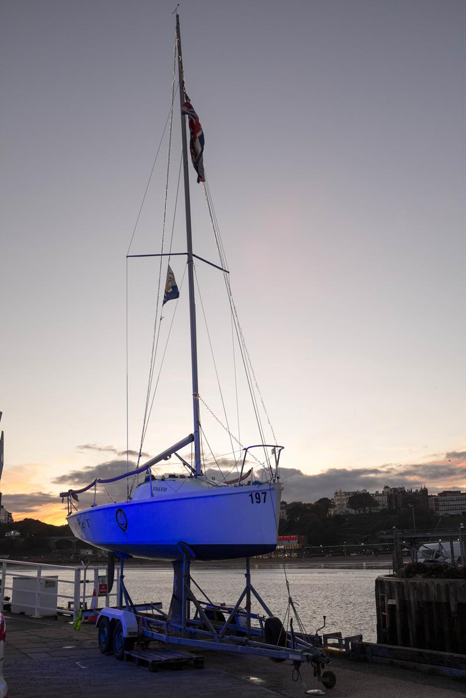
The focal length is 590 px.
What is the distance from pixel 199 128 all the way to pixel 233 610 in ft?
50.4

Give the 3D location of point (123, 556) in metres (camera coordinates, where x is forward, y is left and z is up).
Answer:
(17.45, 3.21, -6.11)

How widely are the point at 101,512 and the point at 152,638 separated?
5271 millimetres

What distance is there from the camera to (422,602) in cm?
1800

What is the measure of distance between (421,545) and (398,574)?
22.2 meters

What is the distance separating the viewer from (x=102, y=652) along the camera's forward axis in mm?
14062

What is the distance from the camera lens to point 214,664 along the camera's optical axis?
13.4 m

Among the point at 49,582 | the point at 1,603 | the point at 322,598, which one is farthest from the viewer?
the point at 322,598

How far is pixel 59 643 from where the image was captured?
15.0 meters

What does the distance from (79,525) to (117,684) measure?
34.9ft

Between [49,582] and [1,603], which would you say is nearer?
[1,603]

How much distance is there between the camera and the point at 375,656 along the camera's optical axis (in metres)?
15.6

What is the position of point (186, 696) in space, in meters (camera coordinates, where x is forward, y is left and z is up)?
(9.83, 0.78, -5.75)

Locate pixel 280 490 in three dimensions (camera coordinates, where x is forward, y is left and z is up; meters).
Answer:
(13.55, -1.08, -3.23)

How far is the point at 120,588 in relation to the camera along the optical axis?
1638 cm

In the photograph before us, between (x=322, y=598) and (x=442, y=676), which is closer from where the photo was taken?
(x=442, y=676)

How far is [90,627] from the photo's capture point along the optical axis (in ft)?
58.5

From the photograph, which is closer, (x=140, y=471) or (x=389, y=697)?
(x=389, y=697)

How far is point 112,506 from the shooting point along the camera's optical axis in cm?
1748

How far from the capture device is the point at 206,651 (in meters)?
15.2

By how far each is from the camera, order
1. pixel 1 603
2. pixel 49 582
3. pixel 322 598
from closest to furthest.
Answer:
1. pixel 1 603
2. pixel 49 582
3. pixel 322 598

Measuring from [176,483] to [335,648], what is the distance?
6.87 meters

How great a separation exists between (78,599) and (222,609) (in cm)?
482
